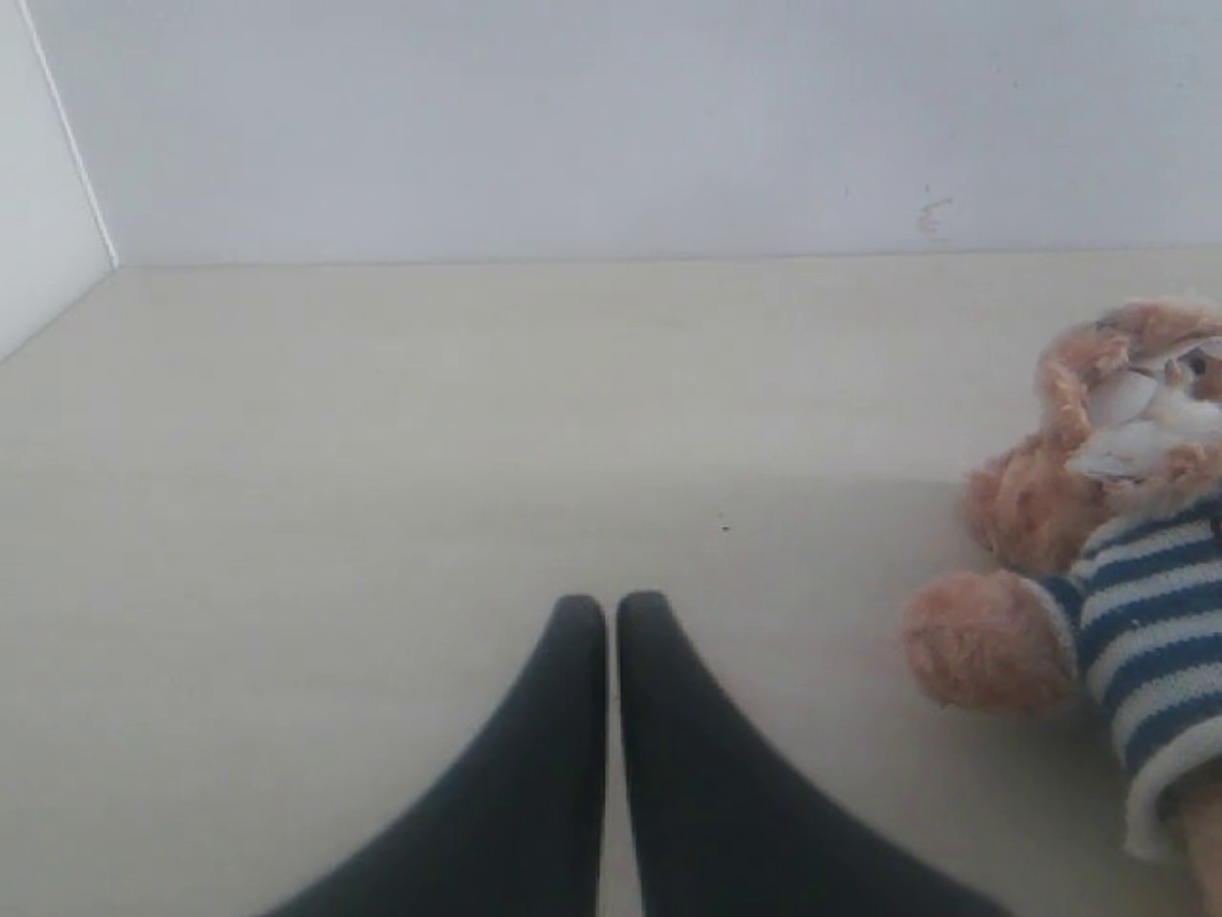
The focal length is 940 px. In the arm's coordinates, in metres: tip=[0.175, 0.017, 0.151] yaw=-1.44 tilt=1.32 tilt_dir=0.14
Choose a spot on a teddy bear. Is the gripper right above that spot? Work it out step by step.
Teddy bear: at (1127, 574)
Spot straight below the gripper: below the picture
Error right in the picture ≈ 0.158 m
Error up in the picture ≈ 0.132 m
Picture right, in the arm's axes = (cos(yaw), sin(yaw)) = (cos(-1.44), sin(-1.44)) = (0.130, -0.991)
Picture up, in the arm's axes = (-sin(yaw), cos(yaw)) = (0.991, 0.130)
Move = error right * picture right + error up * picture up = 0.158 * (0.130, -0.991) + 0.132 * (0.991, 0.130) = (0.151, -0.139) m
Target = tip + move = (0.175, 0.017) + (0.151, -0.139) = (0.326, -0.122) m
Length of the move = sqrt(0.151^2 + (-0.139)^2) = 0.205 m
Lined up (within 0.02 m)? 0.205 >= 0.02, so no
